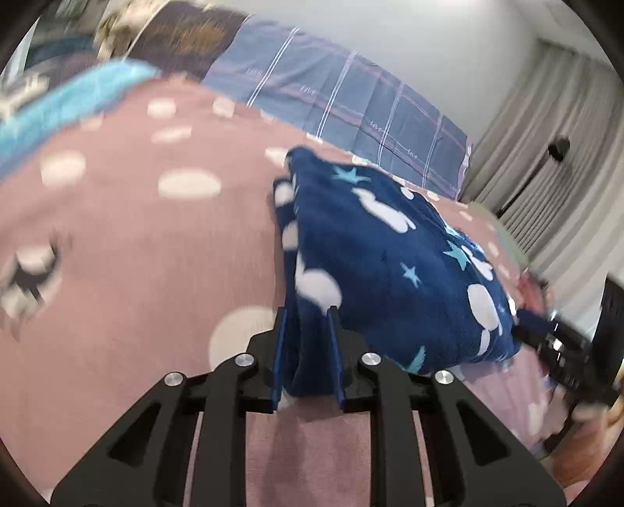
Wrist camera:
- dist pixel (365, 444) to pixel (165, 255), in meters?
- A string stretched from pixel (365, 444) to pixel (165, 255) would measure 0.185 meters.
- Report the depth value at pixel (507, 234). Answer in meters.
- The range from the camera to pixel (507, 234) is 0.973 meters.
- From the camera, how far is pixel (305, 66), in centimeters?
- In camera coordinates, pixel (305, 66) has a depth of 81.1 centimeters.
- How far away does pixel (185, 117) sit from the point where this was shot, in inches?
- The distance from the camera to pixel (185, 117) is 15.6 inches.
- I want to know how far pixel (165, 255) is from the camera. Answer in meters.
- Along the camera's viewing axis, pixel (165, 255) is 0.147 meters out.
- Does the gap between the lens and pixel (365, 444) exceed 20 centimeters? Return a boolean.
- False
